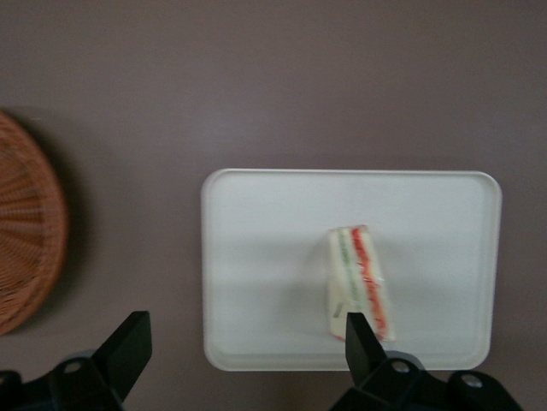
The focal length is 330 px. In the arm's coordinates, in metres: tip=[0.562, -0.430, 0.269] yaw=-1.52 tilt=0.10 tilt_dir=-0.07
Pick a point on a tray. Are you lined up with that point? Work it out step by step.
Tray: pixel (257, 258)
Where the gripper would land: (262, 237)
Offset right in the picture ~ -0.007 m
Offset up in the picture ~ -0.028 m
Picture right, in the arm's axes = (cos(yaw), sin(yaw)) = (cos(-1.52), sin(-1.52)) = (0.051, -0.999)
Picture up, in the arm's axes = (-sin(yaw), cos(yaw)) = (0.999, 0.051)
Move = offset right * picture right + offset up * picture up = -0.007 * (0.051, -0.999) + (-0.028) * (0.999, 0.051) = (-0.028, 0.006) m
Goal = tip + move = (0.562, -0.430) + (-0.028, 0.006) = (0.534, -0.424) m
Distance to move = sqrt((-0.028)**2 + 0.006**2) = 0.029 m
Lined up (within 0.02 m)? 0.029 >= 0.02, so no
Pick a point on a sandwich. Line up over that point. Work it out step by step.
Sandwich: pixel (359, 283)
Where the gripper would land: (262, 237)
Offset right in the picture ~ 0.115 m
Offset up in the picture ~ -0.051 m
Picture right, in the arm's axes = (cos(yaw), sin(yaw)) = (cos(-1.52), sin(-1.52)) = (0.051, -0.999)
Picture up, in the arm's axes = (-sin(yaw), cos(yaw)) = (0.999, 0.051)
Move = offset right * picture right + offset up * picture up = 0.115 * (0.051, -0.999) + (-0.051) * (0.999, 0.051) = (-0.045, -0.117) m
Goal = tip + move = (0.562, -0.430) + (-0.045, -0.117) = (0.517, -0.547) m
Distance to move = sqrt((-0.045)**2 + (-0.117)**2) = 0.125 m
Lined up to begin with (within 0.02 m)? 0.125 >= 0.02, so no
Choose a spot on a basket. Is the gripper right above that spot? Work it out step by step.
Basket: pixel (26, 232)
Where the gripper would land: (262, 237)
Offset right in the picture ~ -0.292 m
Offset up in the picture ~ 0.011 m
Picture right, in the arm's axes = (cos(yaw), sin(yaw)) = (cos(-1.52), sin(-1.52)) = (0.051, -0.999)
Picture up, in the arm's axes = (-sin(yaw), cos(yaw)) = (0.999, 0.051)
Move = offset right * picture right + offset up * picture up = -0.292 * (0.051, -0.999) + 0.011 * (0.999, 0.051) = (-0.004, 0.292) m
Goal = tip + move = (0.562, -0.430) + (-0.004, 0.292) = (0.558, -0.138) m
Distance to move = sqrt((-0.004)**2 + 0.292**2) = 0.292 m
Lined up (within 0.02 m)? 0.292 >= 0.02, so no
